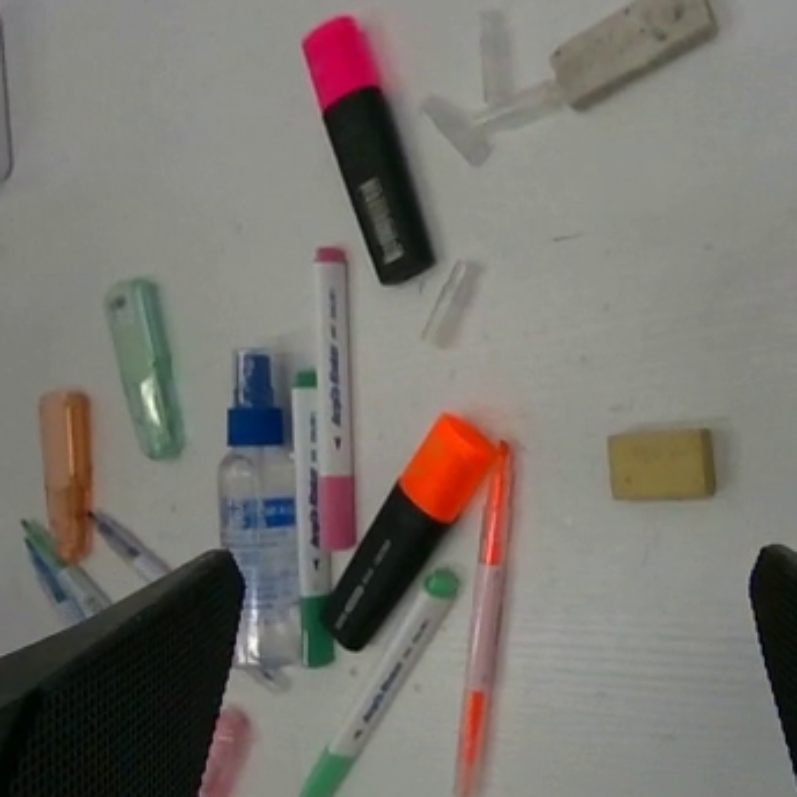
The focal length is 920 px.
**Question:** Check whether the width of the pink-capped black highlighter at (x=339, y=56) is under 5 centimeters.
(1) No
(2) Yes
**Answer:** 2

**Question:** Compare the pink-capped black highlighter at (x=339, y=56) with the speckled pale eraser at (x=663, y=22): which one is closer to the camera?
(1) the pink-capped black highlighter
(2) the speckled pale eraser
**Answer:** 2

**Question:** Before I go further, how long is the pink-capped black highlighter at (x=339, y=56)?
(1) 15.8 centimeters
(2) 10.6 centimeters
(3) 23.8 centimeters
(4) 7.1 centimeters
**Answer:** 2

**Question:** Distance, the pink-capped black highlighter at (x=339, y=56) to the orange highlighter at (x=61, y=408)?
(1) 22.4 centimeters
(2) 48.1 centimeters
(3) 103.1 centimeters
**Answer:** 1

